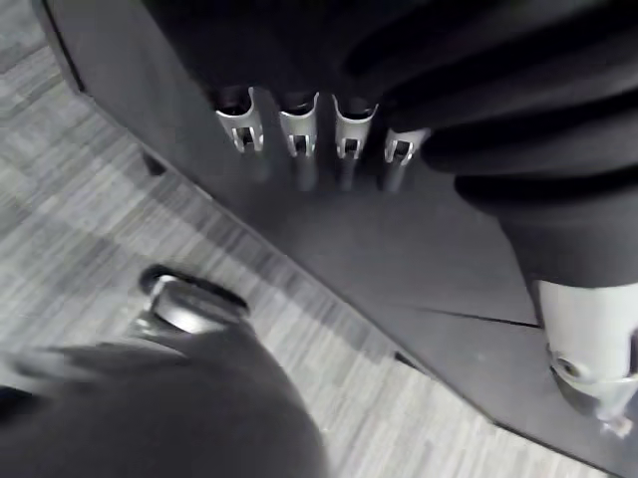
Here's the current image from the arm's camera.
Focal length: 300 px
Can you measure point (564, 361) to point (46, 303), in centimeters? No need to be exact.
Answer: About 67 cm
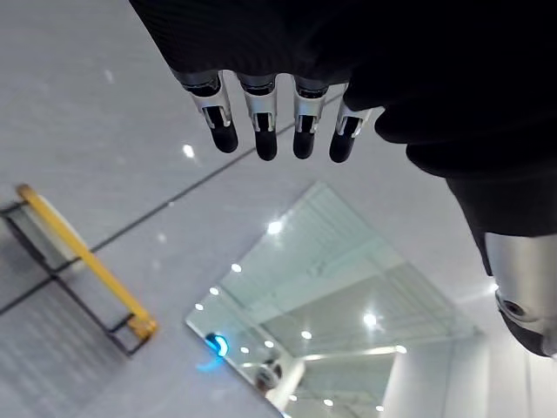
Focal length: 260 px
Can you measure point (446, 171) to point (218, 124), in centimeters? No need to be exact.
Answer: About 12 cm
